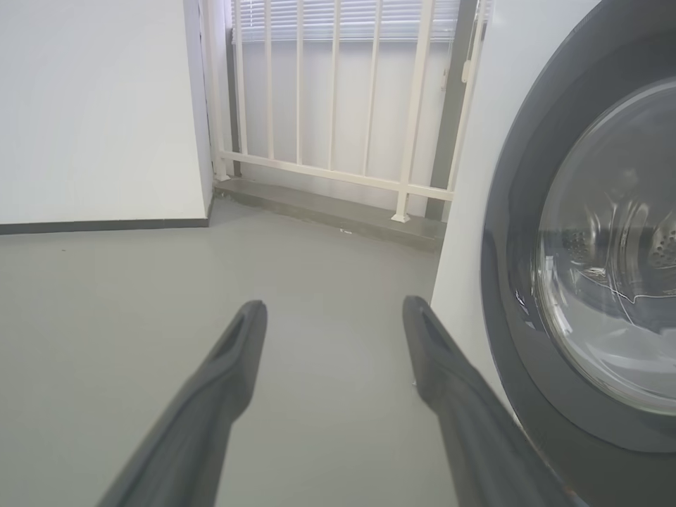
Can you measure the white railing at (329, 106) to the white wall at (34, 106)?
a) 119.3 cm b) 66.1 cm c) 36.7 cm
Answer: a)
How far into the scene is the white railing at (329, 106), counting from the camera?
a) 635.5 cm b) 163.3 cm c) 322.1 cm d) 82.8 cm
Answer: b)
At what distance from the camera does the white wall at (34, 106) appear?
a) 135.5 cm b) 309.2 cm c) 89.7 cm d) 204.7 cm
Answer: a)
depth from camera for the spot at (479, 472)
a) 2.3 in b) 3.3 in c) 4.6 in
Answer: a)
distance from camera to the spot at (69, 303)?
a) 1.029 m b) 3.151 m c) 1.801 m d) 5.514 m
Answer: a)
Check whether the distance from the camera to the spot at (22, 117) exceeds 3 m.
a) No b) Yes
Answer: a)
